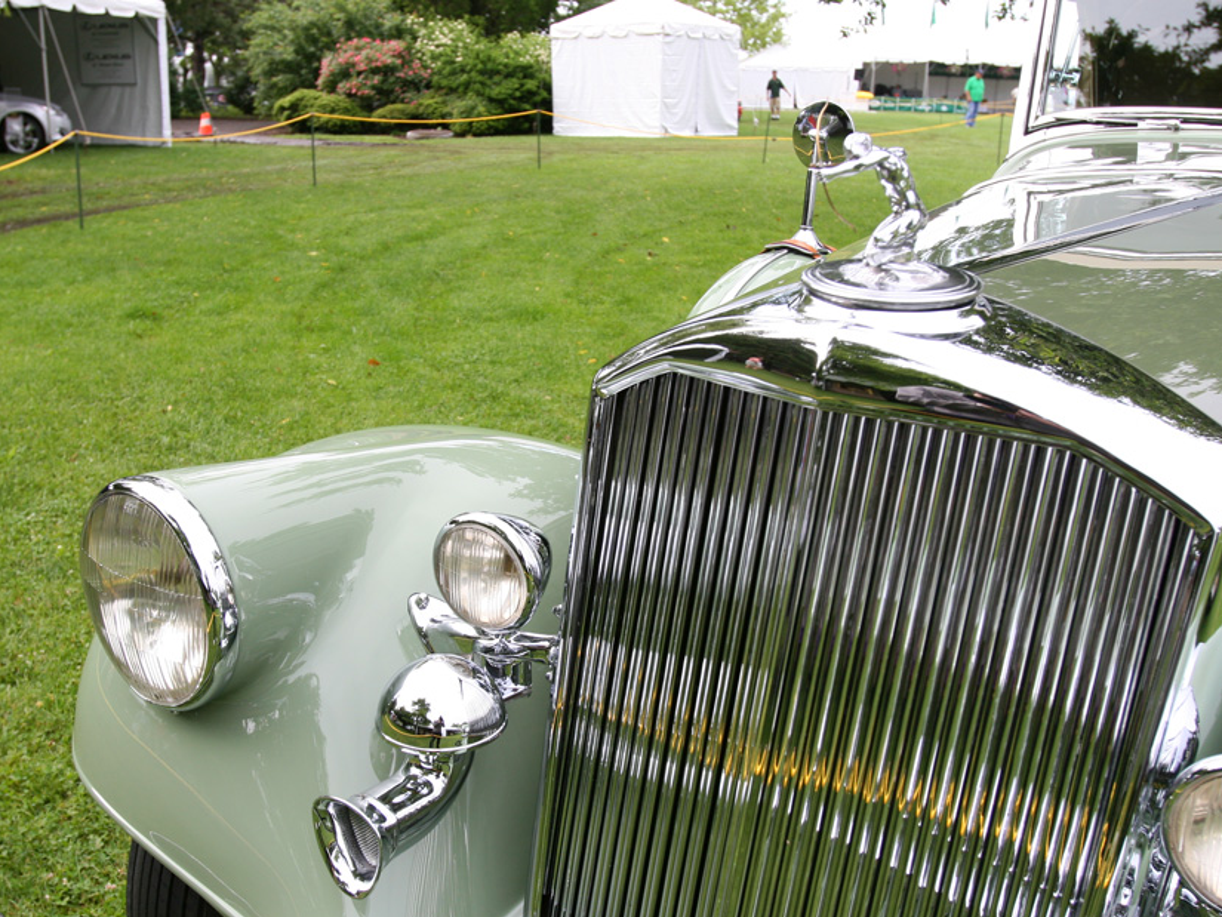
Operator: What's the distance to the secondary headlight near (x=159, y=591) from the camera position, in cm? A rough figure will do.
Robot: 154 cm
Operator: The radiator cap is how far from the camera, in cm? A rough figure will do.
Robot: 126 cm
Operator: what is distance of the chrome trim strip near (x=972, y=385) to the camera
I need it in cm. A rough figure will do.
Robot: 116 cm
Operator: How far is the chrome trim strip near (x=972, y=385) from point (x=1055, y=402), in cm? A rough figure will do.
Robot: 6 cm
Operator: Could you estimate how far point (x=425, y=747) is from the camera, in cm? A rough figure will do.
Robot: 145 cm
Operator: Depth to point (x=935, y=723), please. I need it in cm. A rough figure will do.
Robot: 122 cm
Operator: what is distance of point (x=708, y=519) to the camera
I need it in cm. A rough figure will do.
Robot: 131 cm
